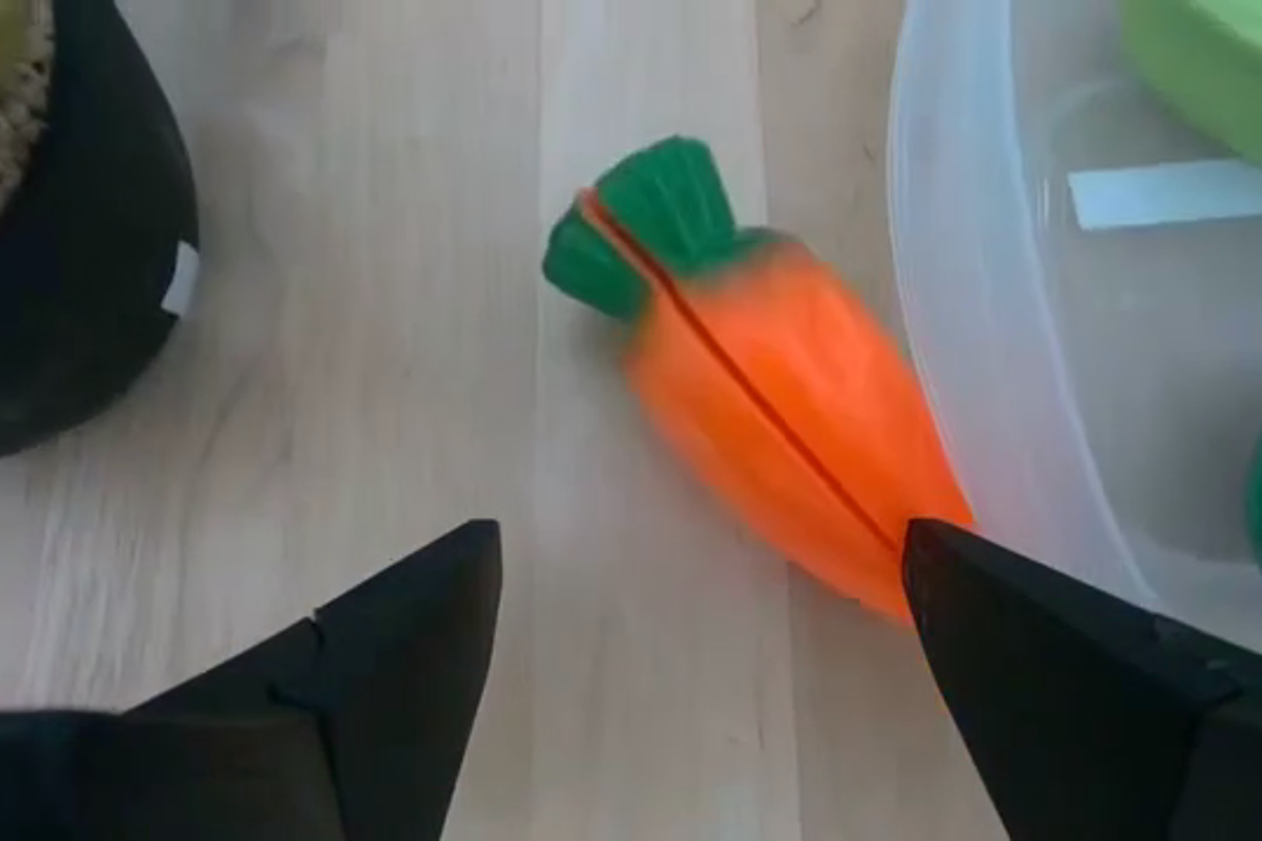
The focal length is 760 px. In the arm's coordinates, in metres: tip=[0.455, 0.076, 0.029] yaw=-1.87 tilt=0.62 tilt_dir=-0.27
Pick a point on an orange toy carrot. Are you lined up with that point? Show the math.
Orange toy carrot: pixel (772, 381)
Where the gripper would land if lowered vertically: (701, 577)
Error right in the image ~ 0.009 m
Error up in the image ~ 0.027 m
Image right, in the arm's axes = (cos(yaw), sin(yaw)) = (cos(-1.87), sin(-1.87)) = (-0.295, -0.956)
Image up, in the arm's axes = (-sin(yaw), cos(yaw)) = (0.956, -0.295)
Move = error right * image right + error up * image up = 0.009 * (-0.295, -0.956) + 0.027 * (0.956, -0.295) = (0.023, -0.017) m
Target = tip + move = (0.455, 0.076) + (0.023, -0.017) = (0.478, 0.059) m
Distance to move = sqrt(0.023**2 + (-0.017)**2) = 0.029 m
Lined up (within 0.02 m)? 0.029 >= 0.02, so no
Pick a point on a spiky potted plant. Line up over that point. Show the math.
Spiky potted plant: pixel (40, 185)
Where the gripper would land if lowered vertically: (701, 577)
Error right in the image ~ -0.090 m
Error up in the image ~ 0.047 m
Image right, in the arm's axes = (cos(yaw), sin(yaw)) = (cos(-1.87), sin(-1.87)) = (-0.295, -0.956)
Image up, in the arm's axes = (-sin(yaw), cos(yaw)) = (0.956, -0.295)
Move = error right * image right + error up * image up = -0.090 * (-0.295, -0.956) + 0.047 * (0.956, -0.295) = (0.071, 0.072) m
Target = tip + move = (0.455, 0.076) + (0.071, 0.072) = (0.526, 0.148) m
Distance to move = sqrt(0.071**2 + 0.072**2) = 0.101 m
Lined up already (within 0.02 m)? 0.101 >= 0.02, so no
